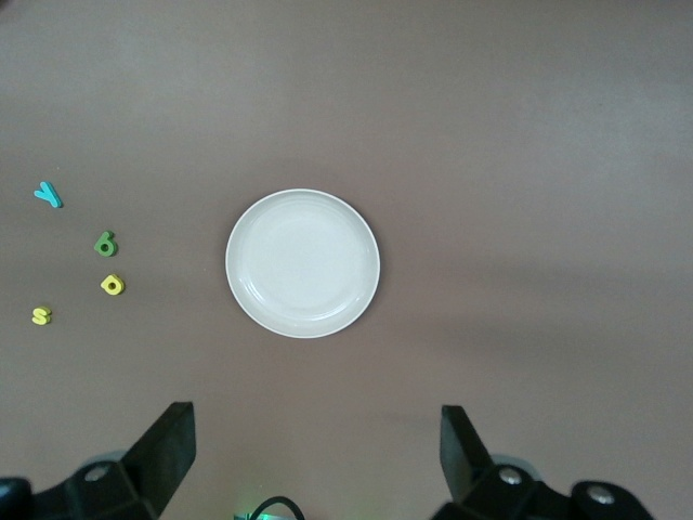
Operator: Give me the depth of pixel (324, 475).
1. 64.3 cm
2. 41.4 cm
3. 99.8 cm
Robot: 1
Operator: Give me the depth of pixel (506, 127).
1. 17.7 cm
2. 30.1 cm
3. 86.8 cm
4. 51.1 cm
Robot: 4
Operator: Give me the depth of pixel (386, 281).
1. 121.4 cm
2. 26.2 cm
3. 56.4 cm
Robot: 3
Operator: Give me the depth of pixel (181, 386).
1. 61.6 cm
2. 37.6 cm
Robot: 1
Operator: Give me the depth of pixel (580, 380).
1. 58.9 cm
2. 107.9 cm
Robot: 1
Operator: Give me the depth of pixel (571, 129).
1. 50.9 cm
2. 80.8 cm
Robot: 1
